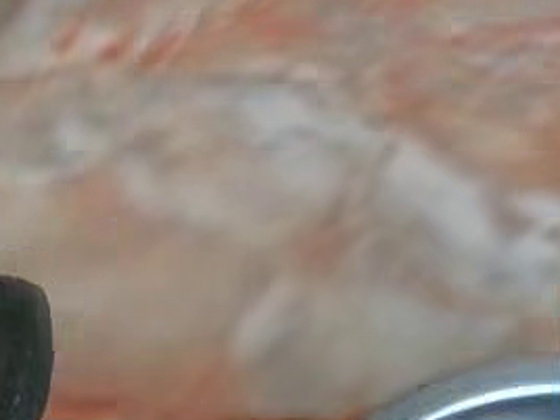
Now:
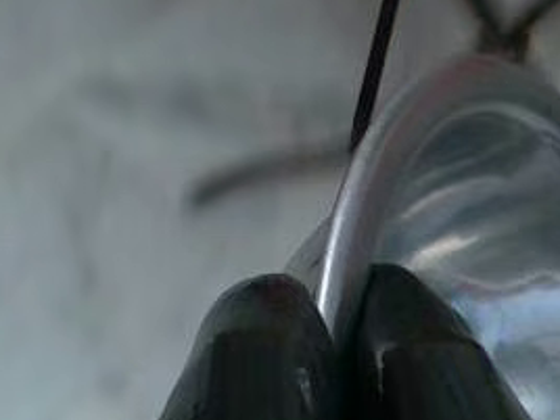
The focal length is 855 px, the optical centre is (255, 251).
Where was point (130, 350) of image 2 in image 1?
out of view
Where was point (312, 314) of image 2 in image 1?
on the gripper
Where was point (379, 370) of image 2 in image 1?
on the gripper
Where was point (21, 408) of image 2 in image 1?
out of view
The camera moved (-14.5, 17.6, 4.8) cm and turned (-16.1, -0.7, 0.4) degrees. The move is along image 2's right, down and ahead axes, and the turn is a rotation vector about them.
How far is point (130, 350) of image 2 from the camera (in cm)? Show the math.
Match in image 1: out of view, so can't triangulate
Depth by eye ≈ 92.9 cm
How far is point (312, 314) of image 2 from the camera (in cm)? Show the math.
Match in image 1: it moves with the camera, so can't triangulate
Depth by eye ≈ 8.1 cm
